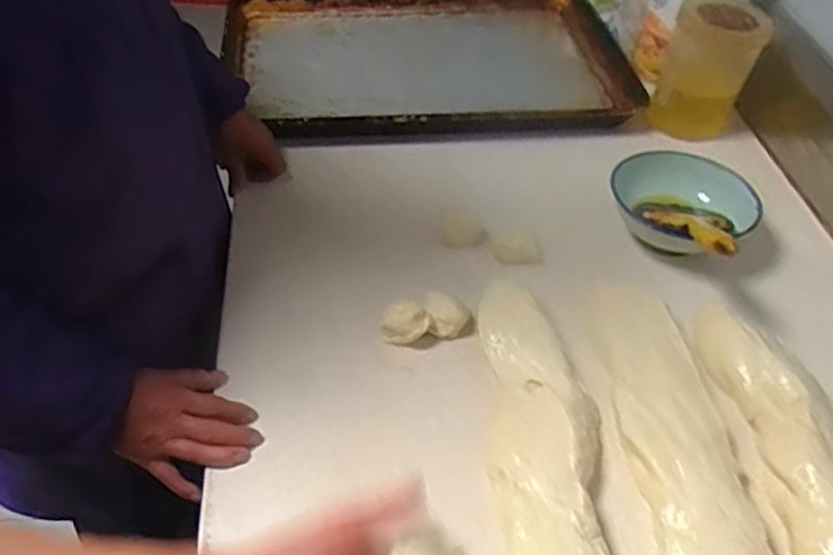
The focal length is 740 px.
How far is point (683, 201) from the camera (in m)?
0.85
